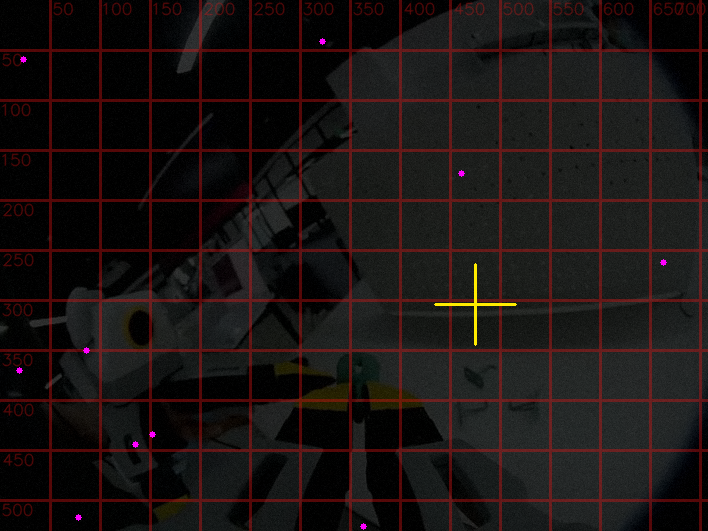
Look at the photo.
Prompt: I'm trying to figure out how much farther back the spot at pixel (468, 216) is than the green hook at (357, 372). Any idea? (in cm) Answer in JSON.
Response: {"value_cm": 18.6}

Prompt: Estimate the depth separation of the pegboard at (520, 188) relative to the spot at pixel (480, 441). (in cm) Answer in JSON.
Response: {"value_cm": 3.5}

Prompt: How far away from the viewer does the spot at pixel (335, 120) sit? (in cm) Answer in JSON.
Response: {"value_cm": 328.2}

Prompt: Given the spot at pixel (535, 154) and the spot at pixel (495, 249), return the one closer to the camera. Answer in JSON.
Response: {"value": "spot at pixel (535, 154)"}

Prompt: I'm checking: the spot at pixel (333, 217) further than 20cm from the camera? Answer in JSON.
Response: {"value": true}

